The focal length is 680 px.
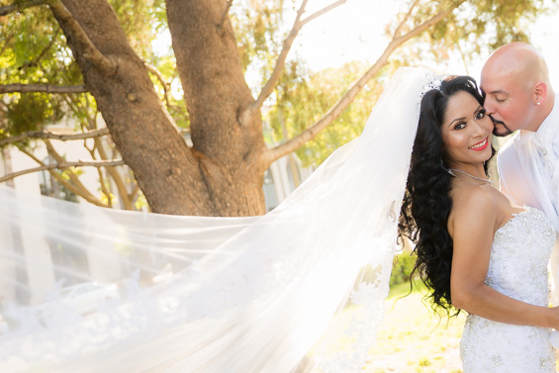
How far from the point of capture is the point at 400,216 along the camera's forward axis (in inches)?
118

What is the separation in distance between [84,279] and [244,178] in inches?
83.0

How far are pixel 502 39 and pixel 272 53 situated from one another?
2.94 metres

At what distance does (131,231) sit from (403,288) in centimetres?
1145

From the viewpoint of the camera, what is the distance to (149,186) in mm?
4766

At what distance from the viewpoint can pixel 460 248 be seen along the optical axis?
2692 mm

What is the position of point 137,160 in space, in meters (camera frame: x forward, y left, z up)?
(4.75, 0.99, 0.18)

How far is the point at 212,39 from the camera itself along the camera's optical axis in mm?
5082

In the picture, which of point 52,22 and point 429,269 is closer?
point 429,269

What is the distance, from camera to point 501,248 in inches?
109

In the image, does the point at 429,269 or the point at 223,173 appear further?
the point at 223,173

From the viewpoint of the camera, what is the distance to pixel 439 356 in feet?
22.9

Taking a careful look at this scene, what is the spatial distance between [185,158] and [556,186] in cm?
262

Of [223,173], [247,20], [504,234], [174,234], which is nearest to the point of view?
[504,234]

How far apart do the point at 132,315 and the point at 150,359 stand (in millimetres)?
210

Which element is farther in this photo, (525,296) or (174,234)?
(174,234)

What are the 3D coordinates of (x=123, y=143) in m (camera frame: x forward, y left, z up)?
(4.73, 1.08, 0.30)

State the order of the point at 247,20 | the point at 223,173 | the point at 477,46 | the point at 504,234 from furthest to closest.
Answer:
the point at 247,20 → the point at 477,46 → the point at 223,173 → the point at 504,234

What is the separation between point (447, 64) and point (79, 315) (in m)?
5.04

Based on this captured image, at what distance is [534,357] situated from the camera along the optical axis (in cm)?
274

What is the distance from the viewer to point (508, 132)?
9.97 ft

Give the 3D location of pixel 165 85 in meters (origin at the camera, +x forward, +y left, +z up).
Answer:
(6.85, 1.14, 1.02)

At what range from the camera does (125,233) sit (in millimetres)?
3182
